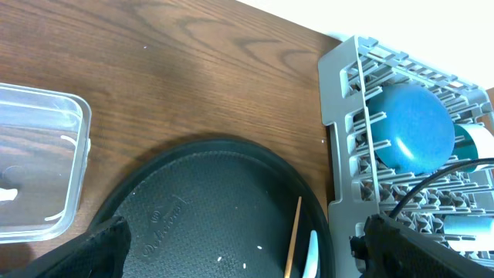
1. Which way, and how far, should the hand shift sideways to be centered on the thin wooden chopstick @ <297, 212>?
I'd say 0.082 m right.
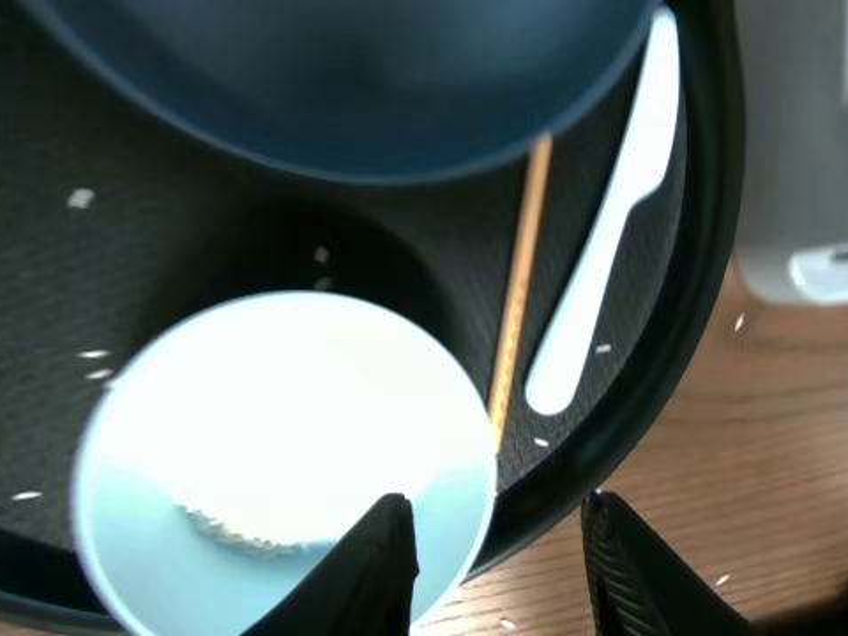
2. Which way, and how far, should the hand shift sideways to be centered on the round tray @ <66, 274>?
I'd say 0.143 m left.
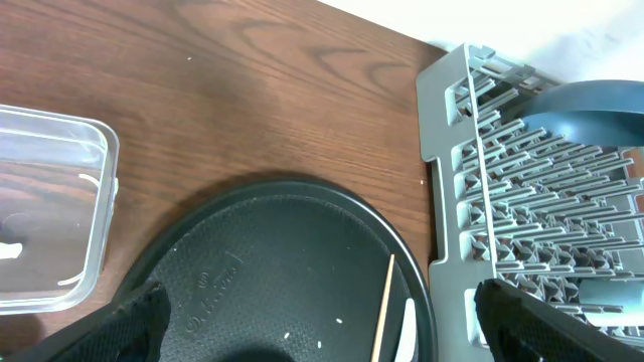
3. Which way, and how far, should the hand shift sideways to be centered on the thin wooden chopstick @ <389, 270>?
I'd say 0.084 m right.
